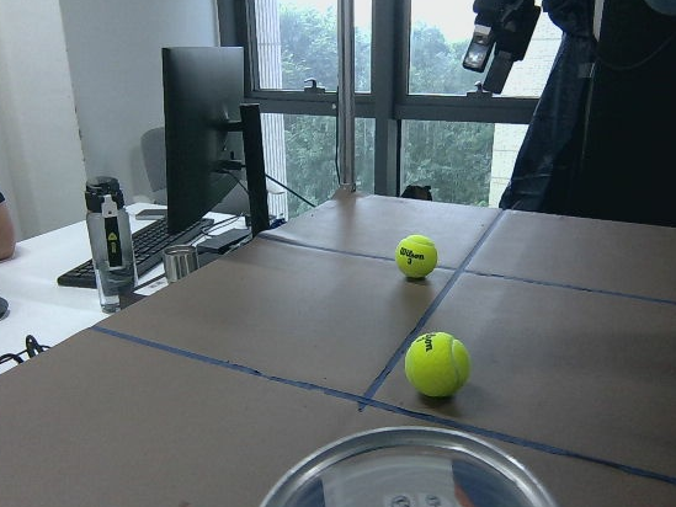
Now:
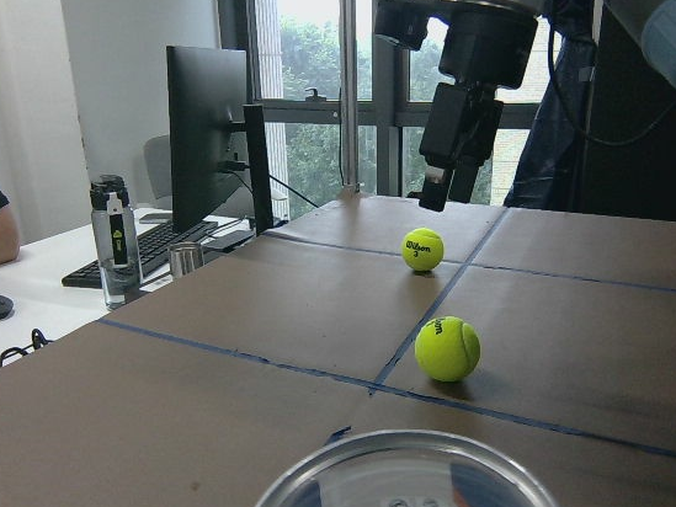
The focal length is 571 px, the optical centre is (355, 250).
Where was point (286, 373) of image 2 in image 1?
[277, 386]
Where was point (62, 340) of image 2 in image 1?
[55, 349]
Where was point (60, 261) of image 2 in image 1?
[56, 259]
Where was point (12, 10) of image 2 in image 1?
[9, 0]
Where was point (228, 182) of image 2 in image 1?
[223, 182]
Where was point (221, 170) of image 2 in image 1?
[216, 170]
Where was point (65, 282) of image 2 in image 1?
[61, 281]
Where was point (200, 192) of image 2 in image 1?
[195, 192]
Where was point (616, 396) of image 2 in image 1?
[602, 414]
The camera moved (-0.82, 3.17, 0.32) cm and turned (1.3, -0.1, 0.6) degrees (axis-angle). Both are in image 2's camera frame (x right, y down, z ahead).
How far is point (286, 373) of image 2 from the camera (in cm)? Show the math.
In image 1: (277, 386)
Lens distortion: small
Without the rotation = (277, 386) rotated by (-1.3, 0.1, -0.6) degrees = (279, 401)
Parallax in y = 401 - 373 = 28 px
Pixels from centre = 401 - 250 = 151 px
Depth = (focal length * move down - pixels from centre * move ahead) / parallax = (571 * 3.17 - 151 * 0.32) / 28 = (1810.07 - 48.32) / 28 = 1761.75 / 28 = 62.9 cm
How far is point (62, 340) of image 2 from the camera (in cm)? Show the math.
In image 1: (55, 349)
Lens distortion: small
Without the rotation = (55, 349) rotated by (-1.3, 0.1, -0.6) degrees = (56, 365)
Parallax in y = 365 - 340 = 25 px
Pixels from centre = 365 - 250 = 115 px
Depth = (focal length * move down - pixels from centre * move ahead) / parallax = (571 * 3.17 - 115 * 0.32) / 25 = (1810.07 - 36.8) / 25 = 1773.27 / 25 = 70.9 cm
